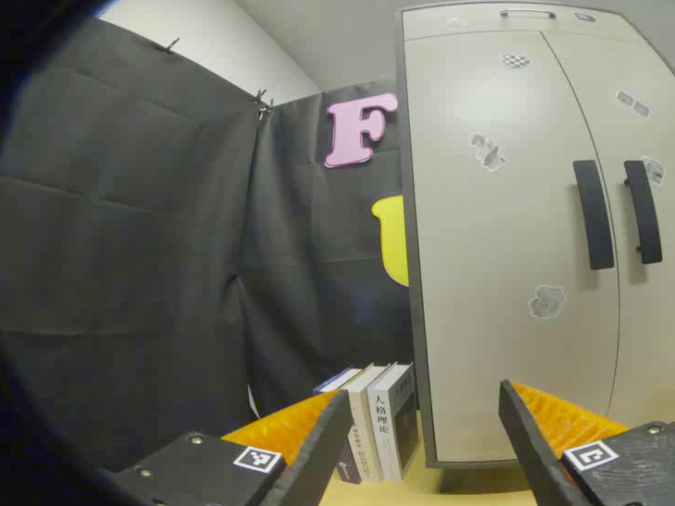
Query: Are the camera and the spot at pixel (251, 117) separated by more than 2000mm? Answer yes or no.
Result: No
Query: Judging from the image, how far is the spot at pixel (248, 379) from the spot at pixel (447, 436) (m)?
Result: About 0.858m, straight-line.
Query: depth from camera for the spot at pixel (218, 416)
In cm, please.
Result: Roughly 78.2cm from the viewpoint.
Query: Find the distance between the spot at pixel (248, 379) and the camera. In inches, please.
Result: 38.9in.
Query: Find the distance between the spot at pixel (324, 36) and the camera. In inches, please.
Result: 59.3in or so.
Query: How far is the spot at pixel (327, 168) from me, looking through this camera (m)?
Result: The depth is 0.972m.
